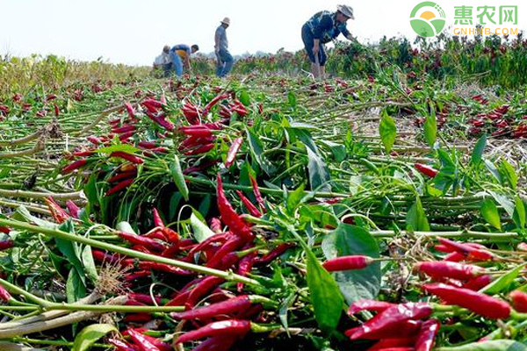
Which lies at a shorter distance from the camera: the spot at (383, 212) or the green leaf @ (323, 295)? Between the green leaf @ (323, 295) and the spot at (383, 212), the nearer to the camera turns out to be the green leaf @ (323, 295).
Is the red chili pepper @ (471, 300) at less than 80 cm from the camera? Reply YES or NO. YES.
Depth of the spot at (467, 204) from the viewer? Roughly is fine. The spot at (467, 204) appears at a camera distance of 101 cm.
what is distance of the spot at (463, 180) to the camera
Roughly is fine. The z-distance from the camera to the spot at (463, 180) is 100 cm.
